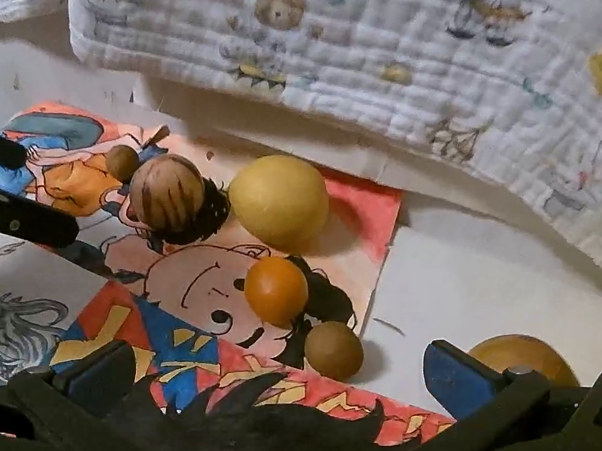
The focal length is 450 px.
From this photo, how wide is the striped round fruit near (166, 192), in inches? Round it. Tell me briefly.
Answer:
Around 2 inches across.
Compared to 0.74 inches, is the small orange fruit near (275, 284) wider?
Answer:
Yes.
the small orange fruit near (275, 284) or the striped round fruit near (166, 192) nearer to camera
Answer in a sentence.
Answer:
That would be the small orange fruit.
